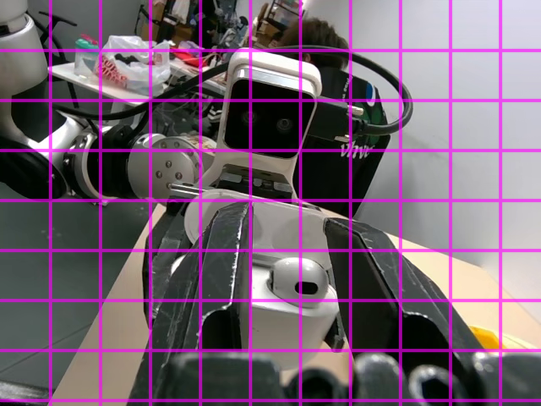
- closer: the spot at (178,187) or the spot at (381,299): the spot at (381,299)
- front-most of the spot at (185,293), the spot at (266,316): the spot at (185,293)
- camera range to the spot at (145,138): 274mm
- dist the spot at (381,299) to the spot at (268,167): 120mm
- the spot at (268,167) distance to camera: 177mm
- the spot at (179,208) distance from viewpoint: 143mm
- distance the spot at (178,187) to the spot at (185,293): 98mm
